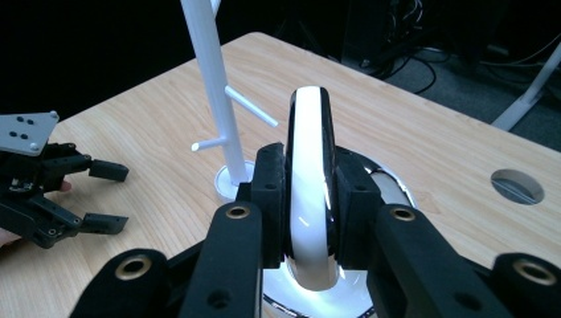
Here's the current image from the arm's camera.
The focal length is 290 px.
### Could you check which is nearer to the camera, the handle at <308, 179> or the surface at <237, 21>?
The handle at <308, 179> is nearer.

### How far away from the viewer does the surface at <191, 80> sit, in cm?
Somewhere near 51.5 centimeters.

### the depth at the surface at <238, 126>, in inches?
Somewhere near 16.5 inches.

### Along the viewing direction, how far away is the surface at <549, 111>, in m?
It's 1.364 meters away.

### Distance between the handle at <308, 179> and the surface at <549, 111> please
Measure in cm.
Looks like 182.0 centimeters.

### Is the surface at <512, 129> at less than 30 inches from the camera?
No.

